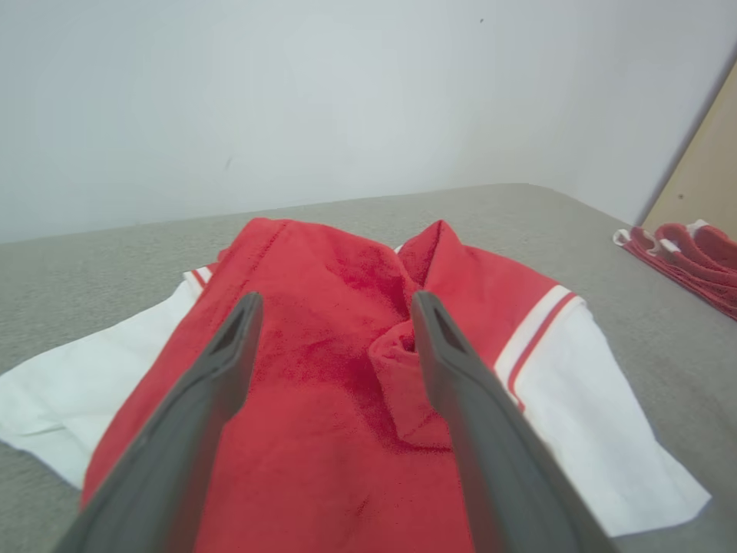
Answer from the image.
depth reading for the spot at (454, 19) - 23 inches
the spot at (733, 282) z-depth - 14 inches
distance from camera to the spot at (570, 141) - 34 inches
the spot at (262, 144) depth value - 20 inches
